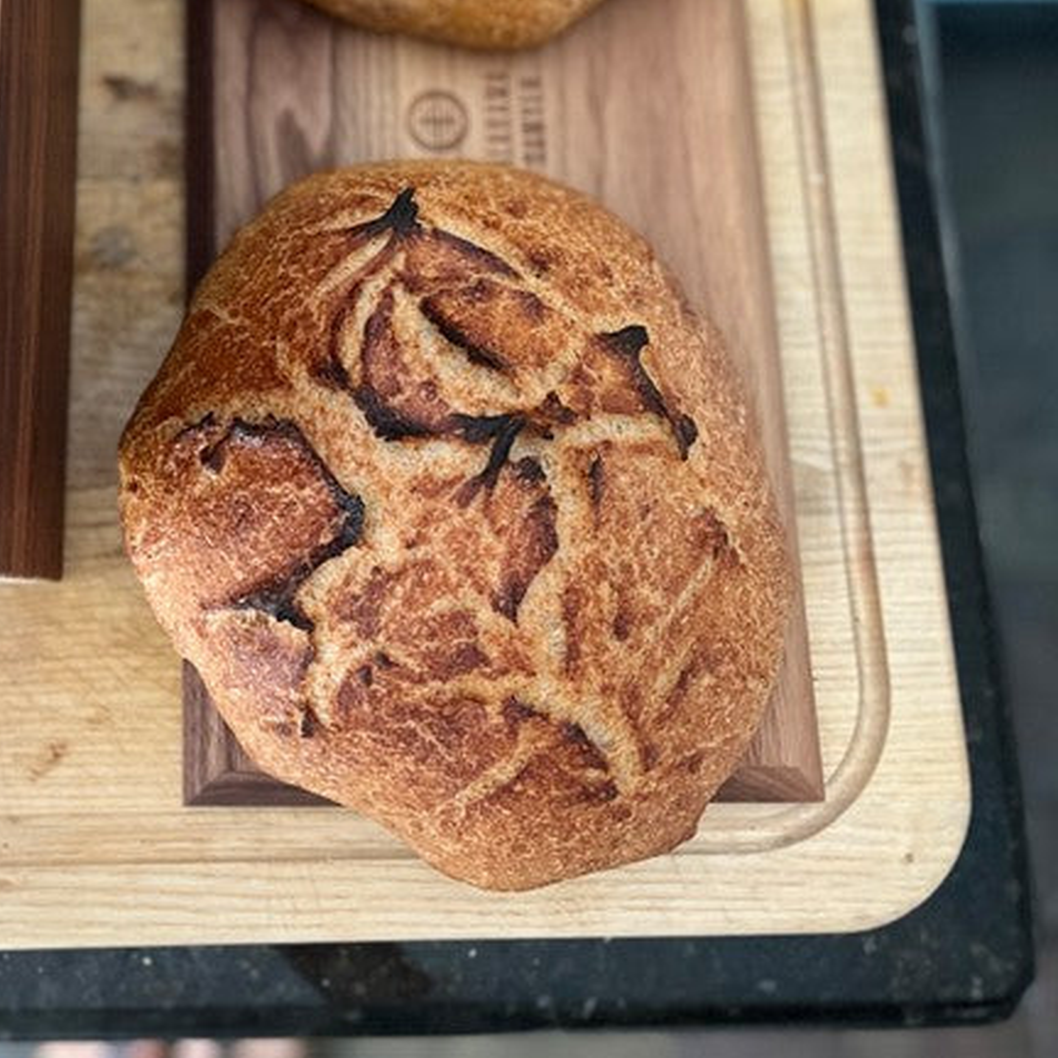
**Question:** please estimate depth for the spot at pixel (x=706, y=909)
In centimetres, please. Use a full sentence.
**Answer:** The distance from the camera to the spot at pixel (x=706, y=909) is 87.3 cm.

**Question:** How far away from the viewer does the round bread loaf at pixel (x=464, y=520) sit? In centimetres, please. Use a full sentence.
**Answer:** In this image, the depth of the round bread loaf at pixel (x=464, y=520) is roughly 80.2 cm.

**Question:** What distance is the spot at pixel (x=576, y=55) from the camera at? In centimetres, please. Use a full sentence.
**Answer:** The spot at pixel (x=576, y=55) has a depth from the camera of 93.9 cm.

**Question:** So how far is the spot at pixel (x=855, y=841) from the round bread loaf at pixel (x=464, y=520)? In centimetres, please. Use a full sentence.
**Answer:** In the real scene, the spot at pixel (x=855, y=841) and the round bread loaf at pixel (x=464, y=520) are separated by 18.7 cm, point to point.

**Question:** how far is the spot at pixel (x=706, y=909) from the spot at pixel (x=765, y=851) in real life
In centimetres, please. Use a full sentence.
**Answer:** The distance of the spot at pixel (x=765, y=851) from the spot at pixel (x=706, y=909) is about 2.6 cm.

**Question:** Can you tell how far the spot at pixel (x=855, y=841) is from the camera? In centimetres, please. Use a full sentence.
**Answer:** From where the picture was taken, the spot at pixel (x=855, y=841) is about 87.9 cm away.

